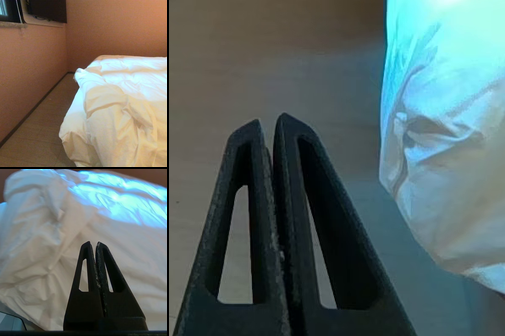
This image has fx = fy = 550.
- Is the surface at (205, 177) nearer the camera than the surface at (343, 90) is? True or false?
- true
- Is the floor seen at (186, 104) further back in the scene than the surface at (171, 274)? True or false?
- true
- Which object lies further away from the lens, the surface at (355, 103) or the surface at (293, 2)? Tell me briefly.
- That would be the surface at (293, 2).
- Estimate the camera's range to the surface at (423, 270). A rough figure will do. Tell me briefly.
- 1.1 m, roughly.
